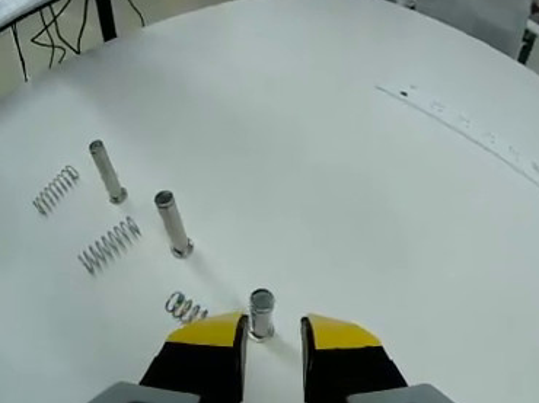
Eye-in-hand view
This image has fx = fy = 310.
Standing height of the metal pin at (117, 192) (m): 0.059
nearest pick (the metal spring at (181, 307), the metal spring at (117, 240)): metal spring at (181, 307)
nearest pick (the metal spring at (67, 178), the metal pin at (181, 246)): metal pin
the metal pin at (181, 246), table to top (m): 0.059
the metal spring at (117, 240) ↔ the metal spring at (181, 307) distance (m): 0.076
